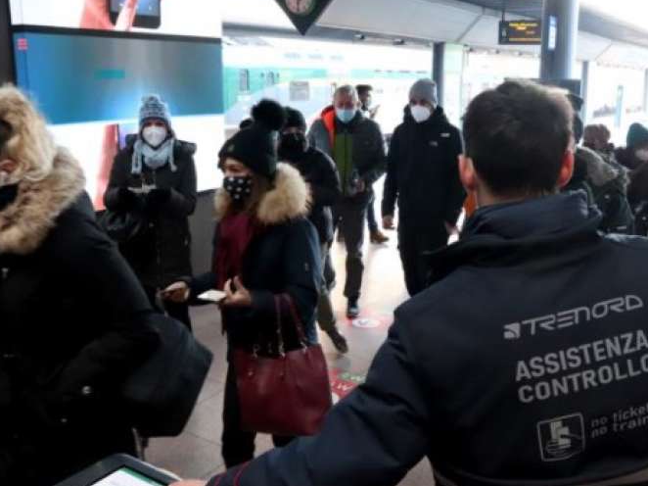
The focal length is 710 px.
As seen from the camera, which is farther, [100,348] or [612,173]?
[612,173]

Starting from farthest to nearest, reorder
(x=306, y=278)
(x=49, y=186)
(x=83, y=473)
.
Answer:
(x=306, y=278) → (x=49, y=186) → (x=83, y=473)

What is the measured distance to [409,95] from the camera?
15.9 ft

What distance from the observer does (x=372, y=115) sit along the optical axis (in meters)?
9.30

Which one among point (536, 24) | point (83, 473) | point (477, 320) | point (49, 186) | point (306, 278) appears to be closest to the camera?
point (477, 320)

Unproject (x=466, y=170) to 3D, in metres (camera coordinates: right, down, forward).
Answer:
(0.24, -0.12, 1.20)

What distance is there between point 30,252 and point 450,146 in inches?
130

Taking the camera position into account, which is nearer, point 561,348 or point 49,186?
point 561,348

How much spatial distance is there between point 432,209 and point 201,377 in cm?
293

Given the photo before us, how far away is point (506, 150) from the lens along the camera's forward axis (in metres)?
1.12

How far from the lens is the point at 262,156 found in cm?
240

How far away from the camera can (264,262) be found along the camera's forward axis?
7.74 feet

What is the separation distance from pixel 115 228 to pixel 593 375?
2952 millimetres

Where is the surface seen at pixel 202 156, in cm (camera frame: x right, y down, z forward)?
(-100, -71, 583)

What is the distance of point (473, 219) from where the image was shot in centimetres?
114

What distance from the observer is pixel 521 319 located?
3.39 ft

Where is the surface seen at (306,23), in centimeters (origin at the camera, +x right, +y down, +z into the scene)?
(-22, -288, 935)

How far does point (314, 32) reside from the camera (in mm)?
11948

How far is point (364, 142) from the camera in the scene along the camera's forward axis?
5644 mm

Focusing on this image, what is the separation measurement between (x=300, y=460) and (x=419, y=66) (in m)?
16.0

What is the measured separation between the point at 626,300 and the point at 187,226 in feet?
10.1

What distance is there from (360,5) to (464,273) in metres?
9.32

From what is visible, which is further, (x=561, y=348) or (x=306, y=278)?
(x=306, y=278)
